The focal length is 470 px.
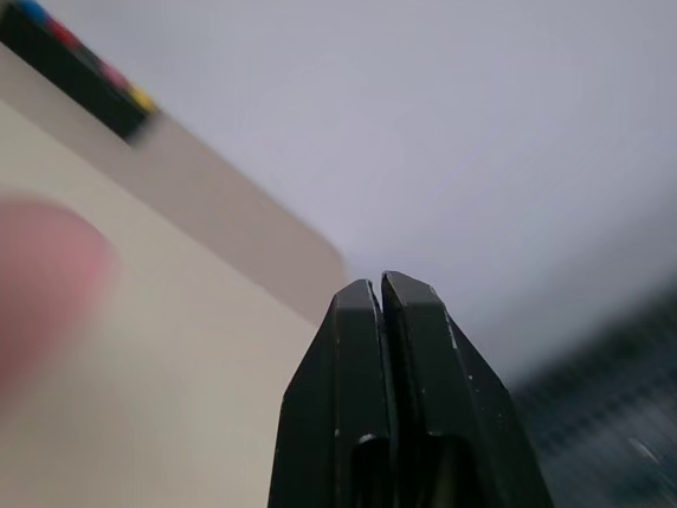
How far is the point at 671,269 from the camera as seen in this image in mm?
841

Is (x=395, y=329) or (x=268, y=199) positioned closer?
(x=395, y=329)

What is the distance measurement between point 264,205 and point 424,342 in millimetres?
603

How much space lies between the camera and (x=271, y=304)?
0.486 meters

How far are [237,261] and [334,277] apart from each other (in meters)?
0.187

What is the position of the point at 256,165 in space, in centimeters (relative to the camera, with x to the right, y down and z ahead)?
(-11.9, -12.8, 67.3)

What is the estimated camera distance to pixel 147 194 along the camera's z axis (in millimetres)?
465

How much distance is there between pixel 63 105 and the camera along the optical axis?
46.8 cm

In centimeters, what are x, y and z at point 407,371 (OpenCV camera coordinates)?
(1.0, 1.6, 6.5)

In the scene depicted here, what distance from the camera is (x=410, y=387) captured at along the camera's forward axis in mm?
63

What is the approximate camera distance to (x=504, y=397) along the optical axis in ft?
0.211

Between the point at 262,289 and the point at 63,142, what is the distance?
0.234 meters

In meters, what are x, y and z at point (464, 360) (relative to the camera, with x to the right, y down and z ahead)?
(0.018, 0.015, 0.067)

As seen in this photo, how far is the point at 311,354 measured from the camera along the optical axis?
0.235 feet

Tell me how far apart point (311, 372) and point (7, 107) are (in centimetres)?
46.6

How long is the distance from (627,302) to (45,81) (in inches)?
38.13

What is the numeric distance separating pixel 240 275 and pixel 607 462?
73.0 centimetres

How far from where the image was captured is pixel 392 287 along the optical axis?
0.084 meters

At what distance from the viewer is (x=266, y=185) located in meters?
0.690
